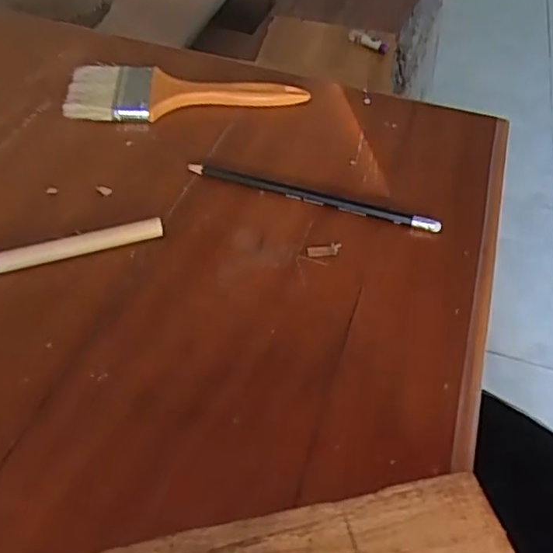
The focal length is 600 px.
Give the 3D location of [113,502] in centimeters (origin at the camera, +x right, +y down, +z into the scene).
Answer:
(-7.2, 10.0, 26.6)

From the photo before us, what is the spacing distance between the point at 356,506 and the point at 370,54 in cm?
100.5

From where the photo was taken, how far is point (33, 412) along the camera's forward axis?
11.64 inches

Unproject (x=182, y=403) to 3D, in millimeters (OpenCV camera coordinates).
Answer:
(-48, 65, 306)

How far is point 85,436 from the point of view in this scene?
0.288m

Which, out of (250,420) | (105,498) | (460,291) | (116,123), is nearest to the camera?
(105,498)

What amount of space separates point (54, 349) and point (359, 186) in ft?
0.756

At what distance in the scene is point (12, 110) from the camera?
0.468m

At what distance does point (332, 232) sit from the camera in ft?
1.290

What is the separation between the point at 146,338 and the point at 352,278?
5.12 inches

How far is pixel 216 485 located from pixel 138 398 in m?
0.061

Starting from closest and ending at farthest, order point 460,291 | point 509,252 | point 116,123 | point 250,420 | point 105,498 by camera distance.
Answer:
point 105,498
point 250,420
point 460,291
point 116,123
point 509,252

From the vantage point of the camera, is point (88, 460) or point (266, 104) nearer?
point (88, 460)

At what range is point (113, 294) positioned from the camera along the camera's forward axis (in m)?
0.348

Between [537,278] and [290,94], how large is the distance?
1.035 meters

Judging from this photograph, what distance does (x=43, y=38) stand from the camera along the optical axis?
55.4 cm

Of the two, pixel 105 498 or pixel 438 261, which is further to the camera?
pixel 438 261

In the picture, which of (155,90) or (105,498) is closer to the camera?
(105,498)

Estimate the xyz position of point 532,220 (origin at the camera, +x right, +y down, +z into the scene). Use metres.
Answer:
(0.632, -0.138, 1.513)

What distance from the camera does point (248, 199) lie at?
1.364 ft

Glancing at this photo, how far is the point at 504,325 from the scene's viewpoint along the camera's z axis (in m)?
1.266

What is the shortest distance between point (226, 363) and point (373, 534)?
12.6 cm

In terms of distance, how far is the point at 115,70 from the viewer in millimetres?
495
